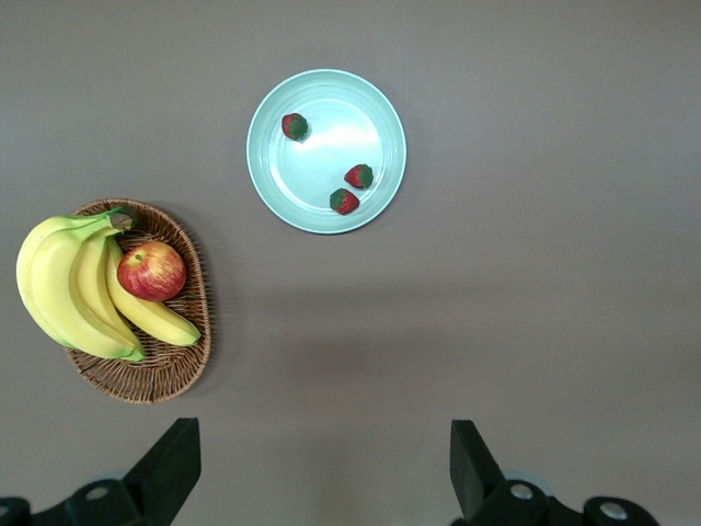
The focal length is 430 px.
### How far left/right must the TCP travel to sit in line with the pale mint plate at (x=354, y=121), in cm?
right: 1.0

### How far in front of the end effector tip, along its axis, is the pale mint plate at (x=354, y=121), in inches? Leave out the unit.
15.4

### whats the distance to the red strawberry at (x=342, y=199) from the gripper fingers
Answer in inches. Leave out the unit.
15.5

